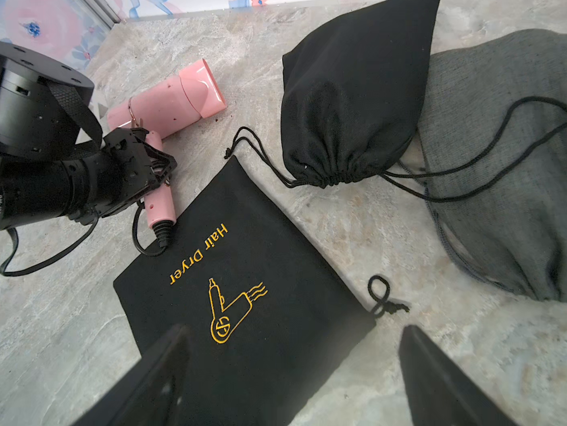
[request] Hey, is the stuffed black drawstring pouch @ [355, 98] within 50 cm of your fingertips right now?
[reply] Yes
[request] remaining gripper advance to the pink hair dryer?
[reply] I'd say 32.4 cm.
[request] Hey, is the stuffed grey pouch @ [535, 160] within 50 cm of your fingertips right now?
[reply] Yes
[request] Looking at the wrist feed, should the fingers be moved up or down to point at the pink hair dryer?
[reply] Up from the camera's view.
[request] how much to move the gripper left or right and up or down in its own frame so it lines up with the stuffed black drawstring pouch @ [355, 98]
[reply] Go 5.4 cm to the right and 4.0 cm up.
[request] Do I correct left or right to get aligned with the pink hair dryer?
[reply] The answer is left.
